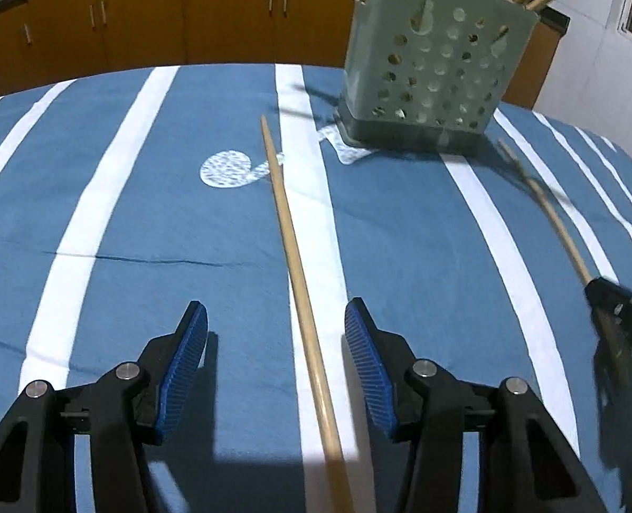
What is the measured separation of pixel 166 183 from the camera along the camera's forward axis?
18.5 centimetres

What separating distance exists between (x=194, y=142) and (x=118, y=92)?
0.130 m

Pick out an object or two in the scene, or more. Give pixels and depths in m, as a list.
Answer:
- pale green perforated utensil holder (433, 64): 0.183 m
- blue striped tablecloth (183, 220): 0.170 m

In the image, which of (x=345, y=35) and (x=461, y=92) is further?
(x=345, y=35)

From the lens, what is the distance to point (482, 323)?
6.34 inches

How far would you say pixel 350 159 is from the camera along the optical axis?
0.739 ft

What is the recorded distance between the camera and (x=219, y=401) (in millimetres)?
121

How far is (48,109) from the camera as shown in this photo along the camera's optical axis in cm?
21.5

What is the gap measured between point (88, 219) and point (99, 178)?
0.122ft

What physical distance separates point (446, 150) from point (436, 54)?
0.093m

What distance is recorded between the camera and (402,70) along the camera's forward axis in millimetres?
187

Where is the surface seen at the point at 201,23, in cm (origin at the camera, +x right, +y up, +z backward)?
(-43.3, 92.8, -99.8)

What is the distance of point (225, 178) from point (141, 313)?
0.328 feet

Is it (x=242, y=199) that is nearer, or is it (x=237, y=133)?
(x=242, y=199)

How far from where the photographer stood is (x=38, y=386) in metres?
0.057

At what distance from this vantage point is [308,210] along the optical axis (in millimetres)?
190

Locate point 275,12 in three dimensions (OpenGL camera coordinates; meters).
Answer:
(-0.131, 0.959, -1.021)

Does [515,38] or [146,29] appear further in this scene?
[146,29]
